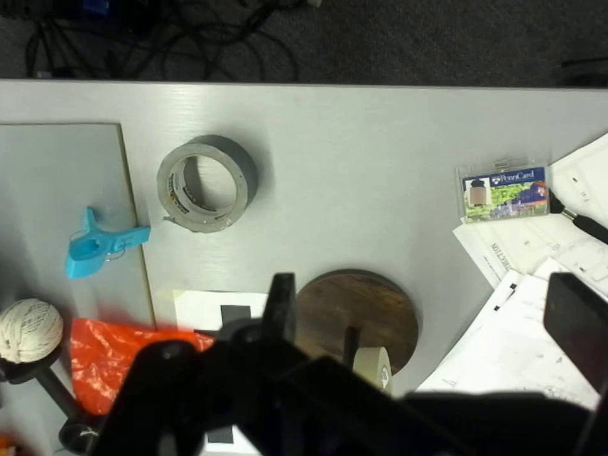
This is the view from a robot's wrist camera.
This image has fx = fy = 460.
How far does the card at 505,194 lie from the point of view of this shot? 51.9 cm
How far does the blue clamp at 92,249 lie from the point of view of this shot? 52.9 cm
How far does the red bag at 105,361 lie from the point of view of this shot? 63.6 cm
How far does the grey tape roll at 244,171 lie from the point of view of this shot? 51.3 cm
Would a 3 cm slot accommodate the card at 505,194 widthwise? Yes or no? no
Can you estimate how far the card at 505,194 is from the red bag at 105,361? 56.1 cm
